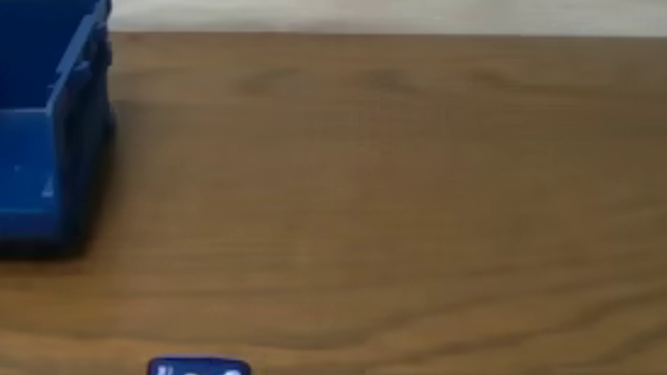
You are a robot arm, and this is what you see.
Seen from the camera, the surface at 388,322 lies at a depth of 0.351m.
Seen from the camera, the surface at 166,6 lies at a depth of 0.574m.
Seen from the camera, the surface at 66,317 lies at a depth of 0.341m.
